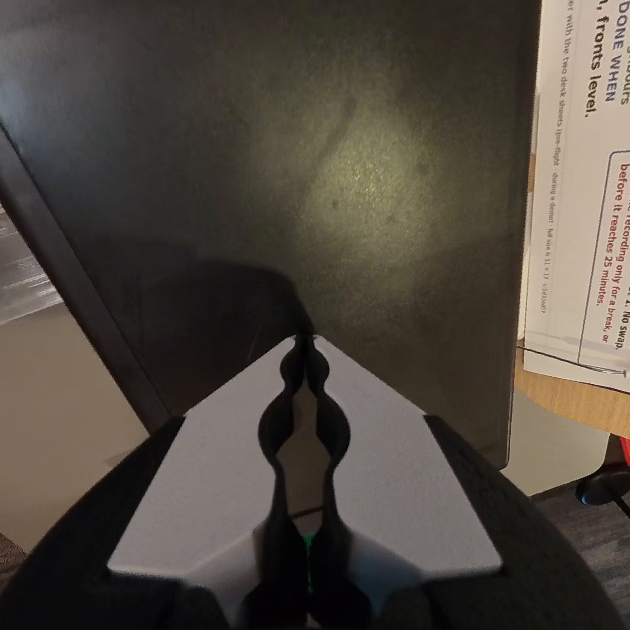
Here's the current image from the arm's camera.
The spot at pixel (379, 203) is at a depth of 14.1 cm.
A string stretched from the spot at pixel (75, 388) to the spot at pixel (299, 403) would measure 30.1 cm.
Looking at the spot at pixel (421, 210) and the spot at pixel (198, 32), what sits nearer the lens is the spot at pixel (198, 32).
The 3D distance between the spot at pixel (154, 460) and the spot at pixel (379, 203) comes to 10.4 cm.
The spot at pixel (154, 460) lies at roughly 7.9 cm from the camera.
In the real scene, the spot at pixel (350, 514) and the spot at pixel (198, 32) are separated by 11.8 cm, point to point.
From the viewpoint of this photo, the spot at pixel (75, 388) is 36.9 cm away.
